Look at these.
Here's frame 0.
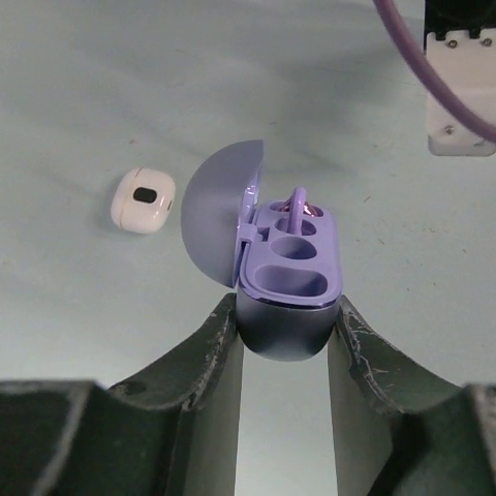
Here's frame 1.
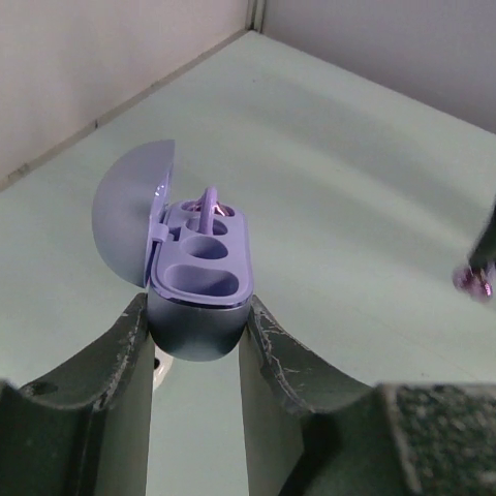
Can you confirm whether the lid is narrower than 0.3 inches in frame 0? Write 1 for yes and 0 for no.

0

